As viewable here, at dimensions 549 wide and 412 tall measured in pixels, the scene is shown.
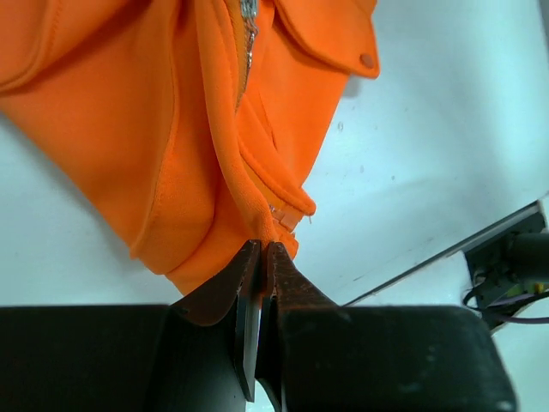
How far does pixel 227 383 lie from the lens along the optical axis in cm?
6.6

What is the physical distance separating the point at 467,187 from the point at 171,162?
0.375 m

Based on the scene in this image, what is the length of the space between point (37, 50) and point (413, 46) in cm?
36.0

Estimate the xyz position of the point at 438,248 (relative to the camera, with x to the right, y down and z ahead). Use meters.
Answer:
(0.183, 0.043, 0.378)

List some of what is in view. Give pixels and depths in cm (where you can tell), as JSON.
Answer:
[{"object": "zipper", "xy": [249, 30], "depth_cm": 16.0}, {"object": "small snap", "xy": [367, 61], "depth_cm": 29.9}, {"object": "hem", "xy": [202, 262]}]

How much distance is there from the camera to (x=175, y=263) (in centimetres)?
18.4

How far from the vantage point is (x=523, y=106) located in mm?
491

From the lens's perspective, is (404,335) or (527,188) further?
(527,188)

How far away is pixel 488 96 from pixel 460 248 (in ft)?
0.706

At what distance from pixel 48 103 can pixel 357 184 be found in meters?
0.250

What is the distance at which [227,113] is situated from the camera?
0.148 meters

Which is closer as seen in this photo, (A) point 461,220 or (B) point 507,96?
(A) point 461,220

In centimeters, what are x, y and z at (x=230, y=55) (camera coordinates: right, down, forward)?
(-2.1, -7.0, 15.0)

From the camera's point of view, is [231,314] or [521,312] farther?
[521,312]

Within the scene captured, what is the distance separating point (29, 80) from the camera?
0.185 m

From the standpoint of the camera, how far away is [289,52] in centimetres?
26.2

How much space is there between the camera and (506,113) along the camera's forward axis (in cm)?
46.7

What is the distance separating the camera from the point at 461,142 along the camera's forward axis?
0.410m
